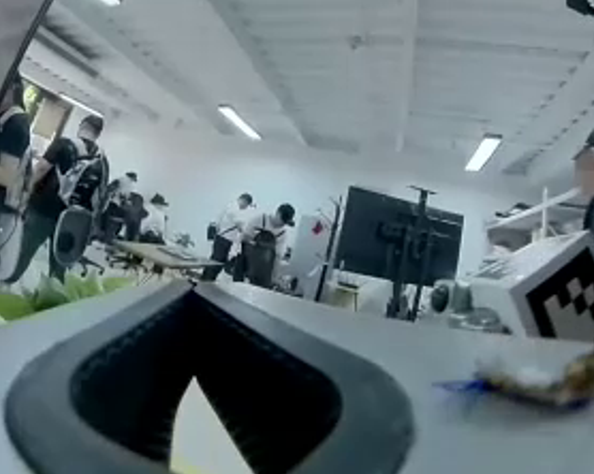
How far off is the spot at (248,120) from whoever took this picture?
It's about 4.326 m away.
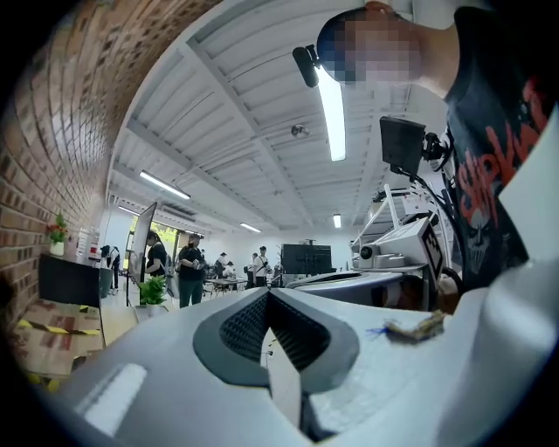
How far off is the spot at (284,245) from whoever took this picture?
It's about 3.069 m away.
